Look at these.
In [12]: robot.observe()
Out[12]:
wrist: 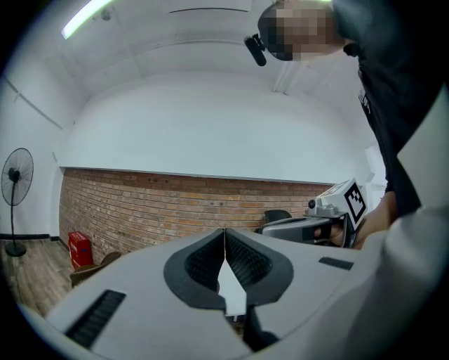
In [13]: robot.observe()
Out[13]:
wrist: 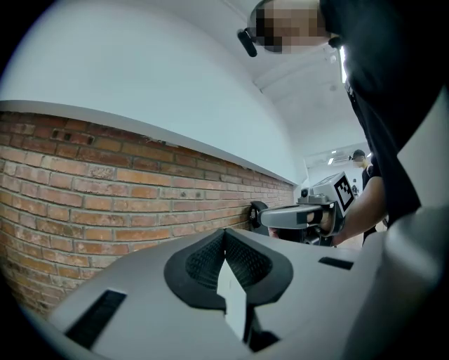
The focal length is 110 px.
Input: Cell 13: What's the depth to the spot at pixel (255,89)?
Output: That's 1.192 metres.
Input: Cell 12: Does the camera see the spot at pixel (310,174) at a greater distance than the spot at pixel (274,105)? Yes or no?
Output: No
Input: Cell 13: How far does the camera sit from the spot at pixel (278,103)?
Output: Roughly 1.853 metres.
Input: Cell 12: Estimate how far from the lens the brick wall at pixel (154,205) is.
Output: It's roughly 0.882 metres from the lens.
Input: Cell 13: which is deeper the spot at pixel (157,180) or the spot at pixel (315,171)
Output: the spot at pixel (315,171)
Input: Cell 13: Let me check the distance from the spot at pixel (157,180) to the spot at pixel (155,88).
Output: Close to 0.396 metres.
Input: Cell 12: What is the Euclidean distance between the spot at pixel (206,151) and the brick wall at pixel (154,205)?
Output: About 0.696 metres apart.
